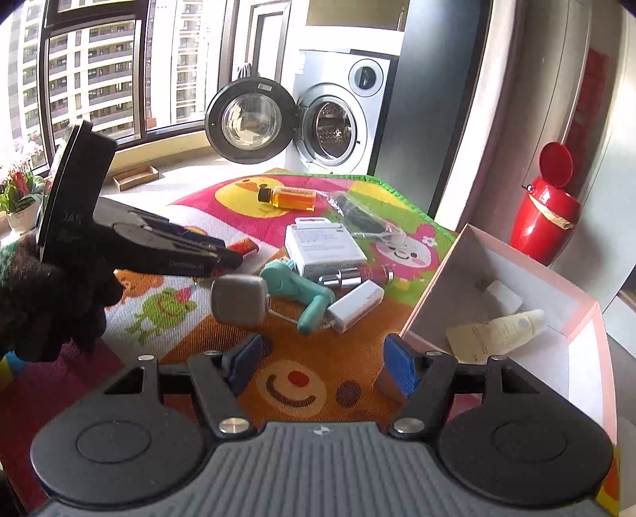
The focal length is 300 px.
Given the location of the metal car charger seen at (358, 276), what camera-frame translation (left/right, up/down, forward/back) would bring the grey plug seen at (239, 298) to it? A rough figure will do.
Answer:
9 centimeters right, 1 centimeter up, 8 centimeters forward
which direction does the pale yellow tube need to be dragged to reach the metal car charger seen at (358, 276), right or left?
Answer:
left
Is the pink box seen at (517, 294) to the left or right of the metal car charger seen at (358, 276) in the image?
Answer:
right
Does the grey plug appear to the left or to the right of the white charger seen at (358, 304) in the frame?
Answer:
left
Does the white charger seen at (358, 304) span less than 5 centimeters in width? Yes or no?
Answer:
yes
